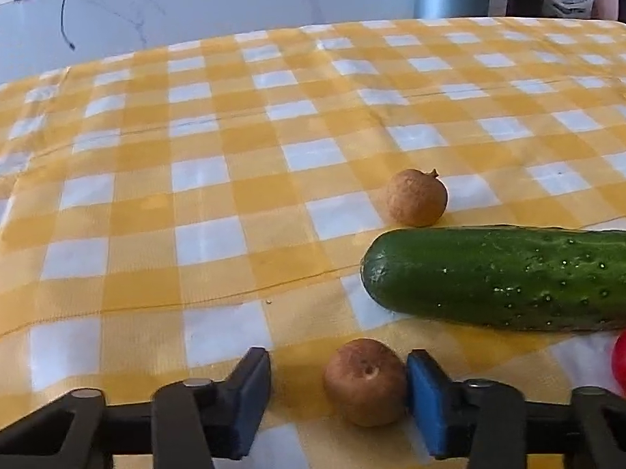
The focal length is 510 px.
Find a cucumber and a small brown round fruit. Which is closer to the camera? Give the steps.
Cucumber: at (495, 276), depth ~ 16.3 cm
Small brown round fruit: at (366, 375), depth ~ 14.2 cm
Depths: 14.2 < 16.3
Closer: small brown round fruit
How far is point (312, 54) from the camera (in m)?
0.392
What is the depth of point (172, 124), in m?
0.301
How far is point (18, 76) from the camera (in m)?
1.310
